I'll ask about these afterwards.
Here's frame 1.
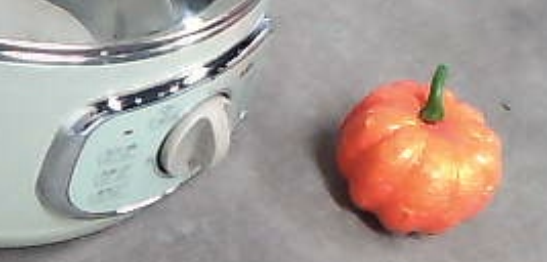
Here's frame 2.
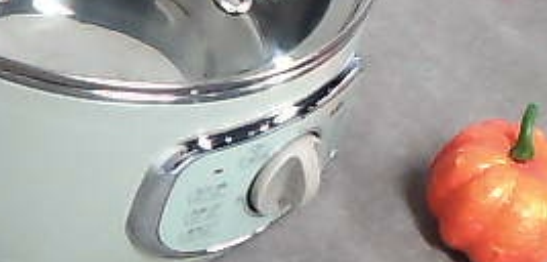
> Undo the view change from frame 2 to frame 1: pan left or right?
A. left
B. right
A
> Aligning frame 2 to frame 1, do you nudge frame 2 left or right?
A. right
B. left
B
